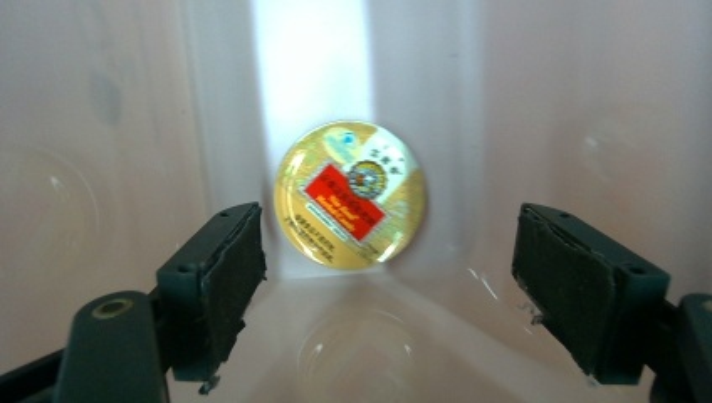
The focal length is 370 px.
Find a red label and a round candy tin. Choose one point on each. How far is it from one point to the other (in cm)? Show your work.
Red label: at (355, 212), depth ≈ 16.8 cm
Round candy tin: at (350, 188), depth ≈ 16.6 cm
Difference in the image plane ≈ 1.1 cm
Depth difference = 16.8 − 16.6 = 0.2 cm
Distance = √(difference in the image plane² + depth difference²) = √(1.1² + 0.2²) = 1.1 cm
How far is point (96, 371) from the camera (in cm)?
4.9
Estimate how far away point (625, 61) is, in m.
0.19
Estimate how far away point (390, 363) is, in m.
0.21
